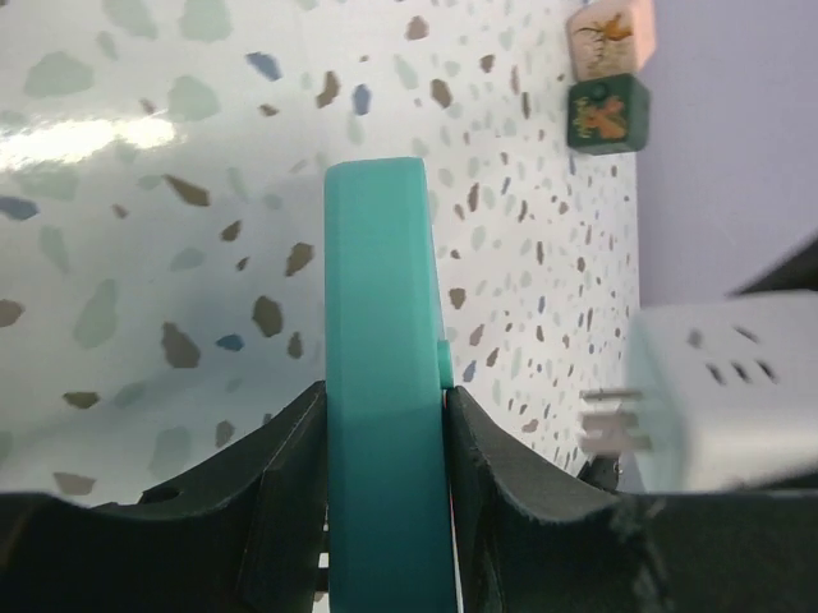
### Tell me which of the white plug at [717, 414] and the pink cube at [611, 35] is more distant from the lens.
The pink cube.

